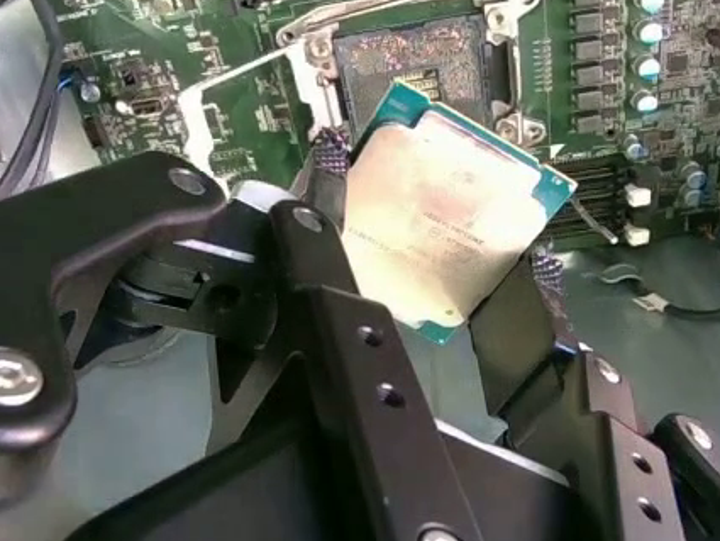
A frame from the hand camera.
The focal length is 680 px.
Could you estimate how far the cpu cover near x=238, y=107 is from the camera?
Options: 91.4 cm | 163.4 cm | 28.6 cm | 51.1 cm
28.6 cm
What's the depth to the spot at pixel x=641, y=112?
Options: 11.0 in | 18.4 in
11.0 in
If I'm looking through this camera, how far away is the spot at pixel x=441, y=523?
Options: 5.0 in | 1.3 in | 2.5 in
2.5 in
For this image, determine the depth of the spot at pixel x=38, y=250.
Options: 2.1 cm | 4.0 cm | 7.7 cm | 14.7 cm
7.7 cm
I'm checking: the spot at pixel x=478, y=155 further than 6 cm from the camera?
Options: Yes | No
Yes
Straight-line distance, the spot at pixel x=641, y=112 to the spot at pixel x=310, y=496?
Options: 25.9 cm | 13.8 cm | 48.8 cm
25.9 cm
